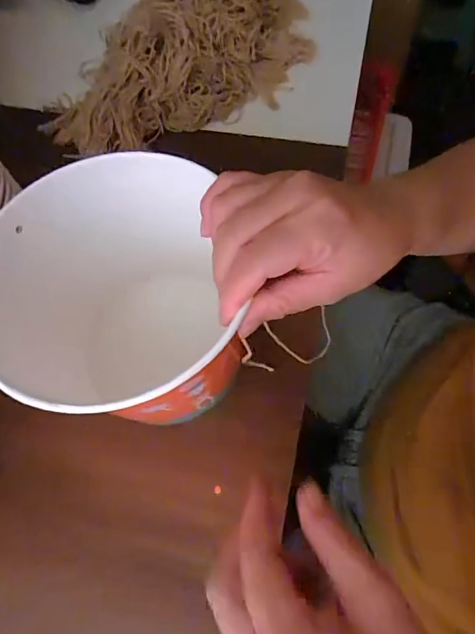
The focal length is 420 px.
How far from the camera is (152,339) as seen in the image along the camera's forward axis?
1.156ft

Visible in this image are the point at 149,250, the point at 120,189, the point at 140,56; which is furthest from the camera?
the point at 140,56

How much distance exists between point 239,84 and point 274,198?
0.327m

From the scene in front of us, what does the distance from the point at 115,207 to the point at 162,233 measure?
0.038 metres

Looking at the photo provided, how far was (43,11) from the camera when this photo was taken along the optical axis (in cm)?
55.7

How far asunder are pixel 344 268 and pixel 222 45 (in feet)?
1.214

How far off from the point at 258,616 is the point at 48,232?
0.808 ft

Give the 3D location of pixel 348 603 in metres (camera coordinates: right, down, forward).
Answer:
(0.047, 0.119, 0.180)

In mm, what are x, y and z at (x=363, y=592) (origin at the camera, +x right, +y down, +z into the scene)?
(54, 116, 182)

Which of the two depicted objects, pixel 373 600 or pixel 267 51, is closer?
pixel 373 600

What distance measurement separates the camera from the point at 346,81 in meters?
0.492

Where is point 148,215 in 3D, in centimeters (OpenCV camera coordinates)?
(-6.3, -7.4, 29.7)

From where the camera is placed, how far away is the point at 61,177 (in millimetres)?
262

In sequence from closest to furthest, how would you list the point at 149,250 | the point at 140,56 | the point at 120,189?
the point at 120,189, the point at 149,250, the point at 140,56

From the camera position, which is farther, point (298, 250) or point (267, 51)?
point (267, 51)

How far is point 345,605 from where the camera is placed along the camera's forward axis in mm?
179

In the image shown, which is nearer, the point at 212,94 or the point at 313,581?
the point at 313,581

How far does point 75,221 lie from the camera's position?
11.20 inches

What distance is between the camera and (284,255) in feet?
0.638

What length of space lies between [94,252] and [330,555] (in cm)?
23.9

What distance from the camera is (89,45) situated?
0.599 meters

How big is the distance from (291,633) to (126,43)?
51.2 cm

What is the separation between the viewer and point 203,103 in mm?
443
